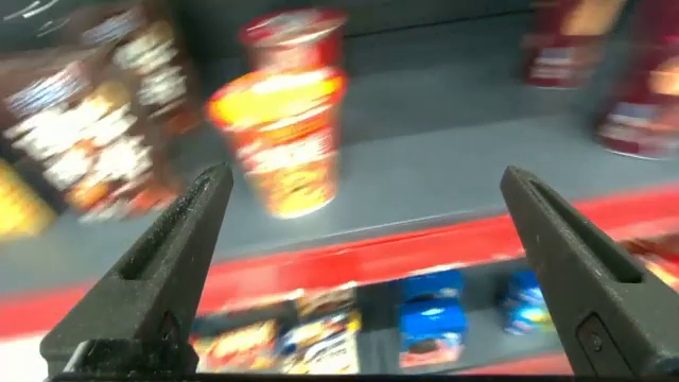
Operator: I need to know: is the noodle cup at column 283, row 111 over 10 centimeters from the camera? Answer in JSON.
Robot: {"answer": true}
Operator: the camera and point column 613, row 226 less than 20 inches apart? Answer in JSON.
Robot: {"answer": true}
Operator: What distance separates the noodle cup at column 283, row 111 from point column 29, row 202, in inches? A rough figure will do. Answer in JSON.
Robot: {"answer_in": 10}
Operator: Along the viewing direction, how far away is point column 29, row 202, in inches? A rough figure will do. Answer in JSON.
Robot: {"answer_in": 12}
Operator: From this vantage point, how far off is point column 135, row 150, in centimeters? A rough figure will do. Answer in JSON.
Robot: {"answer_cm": 28}
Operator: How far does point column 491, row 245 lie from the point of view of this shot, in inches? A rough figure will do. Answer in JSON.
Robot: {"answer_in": 12}
